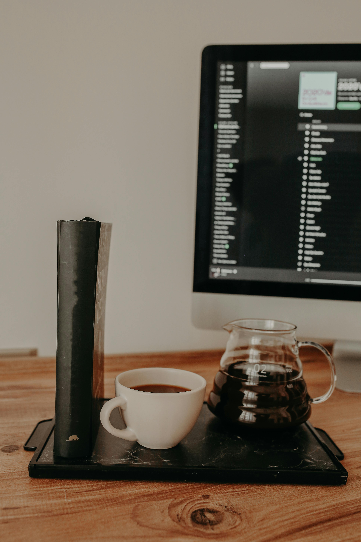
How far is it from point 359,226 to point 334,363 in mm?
221

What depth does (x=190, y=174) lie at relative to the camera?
789 millimetres

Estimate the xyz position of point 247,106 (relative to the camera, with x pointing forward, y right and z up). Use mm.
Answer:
(585, 102, 250)

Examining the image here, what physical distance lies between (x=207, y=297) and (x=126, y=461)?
0.30 meters

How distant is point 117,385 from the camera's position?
15.0 inches

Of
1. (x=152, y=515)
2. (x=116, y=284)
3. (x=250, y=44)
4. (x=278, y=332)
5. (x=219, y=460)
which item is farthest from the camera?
(x=116, y=284)

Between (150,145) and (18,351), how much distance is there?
0.48 m

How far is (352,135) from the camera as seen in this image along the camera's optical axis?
574 millimetres

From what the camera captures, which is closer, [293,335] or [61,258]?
[61,258]

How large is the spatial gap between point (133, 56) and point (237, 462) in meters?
0.72

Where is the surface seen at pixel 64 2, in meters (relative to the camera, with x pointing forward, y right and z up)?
(0.72, -0.22, 0.50)

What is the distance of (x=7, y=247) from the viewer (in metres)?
0.73

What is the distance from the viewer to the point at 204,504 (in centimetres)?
32

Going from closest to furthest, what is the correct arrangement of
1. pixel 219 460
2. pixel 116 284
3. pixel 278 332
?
pixel 219 460
pixel 278 332
pixel 116 284

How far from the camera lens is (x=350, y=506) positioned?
1.08 ft

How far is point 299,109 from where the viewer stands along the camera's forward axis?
0.58 metres

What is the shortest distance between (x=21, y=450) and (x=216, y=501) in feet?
0.69

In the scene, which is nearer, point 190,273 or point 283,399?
point 283,399

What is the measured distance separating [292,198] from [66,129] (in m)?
0.45

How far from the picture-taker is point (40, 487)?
1.10ft

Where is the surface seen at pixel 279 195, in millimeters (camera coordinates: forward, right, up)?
(590, 152, 116)

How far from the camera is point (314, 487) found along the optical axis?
35 cm

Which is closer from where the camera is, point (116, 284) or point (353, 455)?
point (353, 455)
